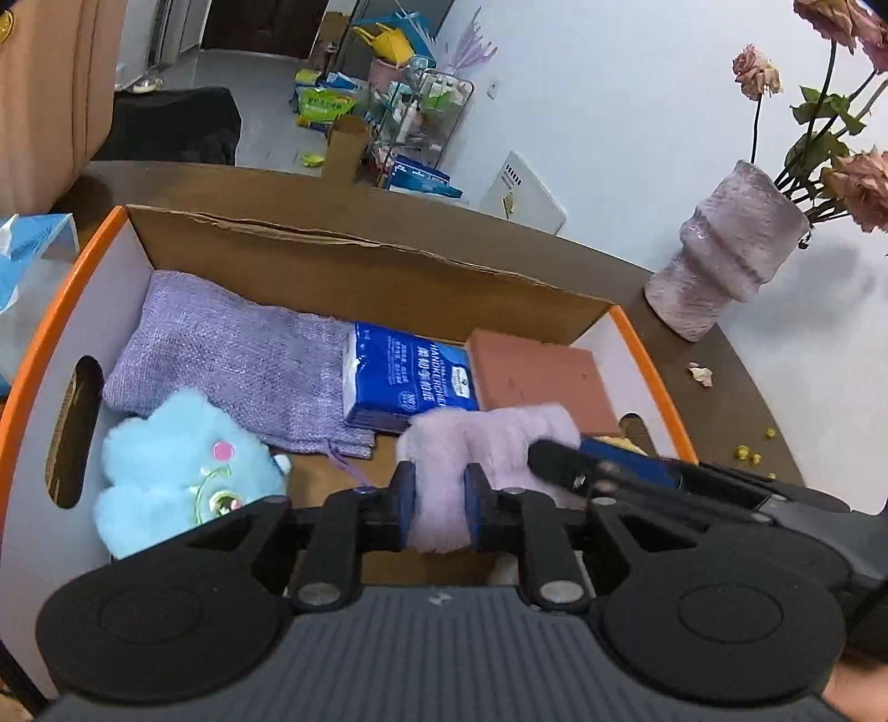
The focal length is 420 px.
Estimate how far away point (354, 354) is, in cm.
20.2
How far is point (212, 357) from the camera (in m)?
0.165
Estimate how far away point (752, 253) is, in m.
0.361
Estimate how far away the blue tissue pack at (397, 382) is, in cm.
22.5
